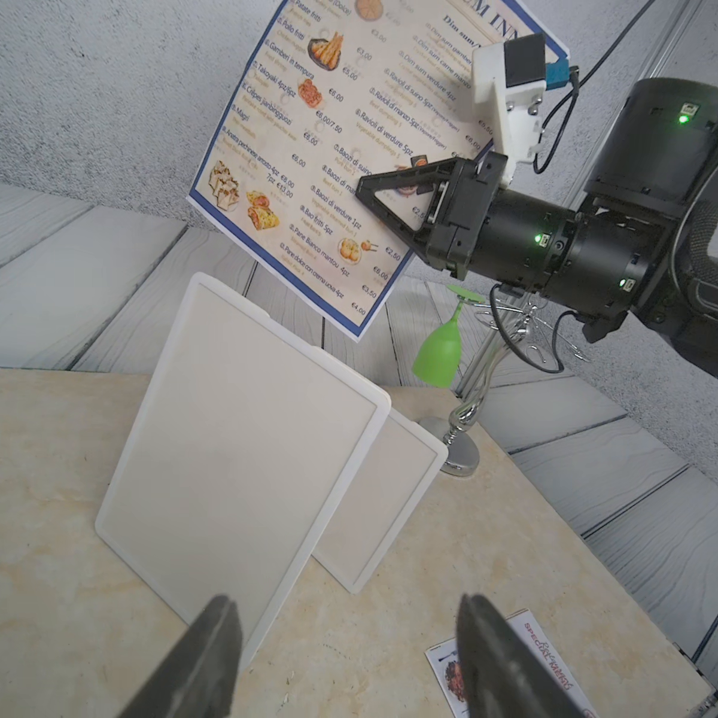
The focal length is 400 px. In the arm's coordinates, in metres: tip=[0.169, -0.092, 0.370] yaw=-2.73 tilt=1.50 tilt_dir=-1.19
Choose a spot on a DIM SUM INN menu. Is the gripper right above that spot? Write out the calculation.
DIM SUM INN menu: at (352, 100)
Spot straight below the gripper: below the image
Error right in the image ≈ -0.024 m
Error up in the image ≈ 0.303 m
Image right, in the arm's axes = (cos(yaw), sin(yaw)) = (cos(-2.73), sin(-2.73)) = (-0.916, -0.400)
Image up, in the arm's axes = (-sin(yaw), cos(yaw)) = (0.400, -0.916)
Move = error right · image right + error up · image up = -0.024 · (-0.916, -0.400) + 0.303 · (0.400, -0.916) = (0.143, -0.268) m
New position = tip + move = (0.169, -0.092) + (0.143, -0.268) = (0.312, -0.360) m
Distance to move = √(0.143² + (-0.268)²) = 0.304 m
Lined up (within 0.02 m)? 0.304 ≥ 0.02, so no
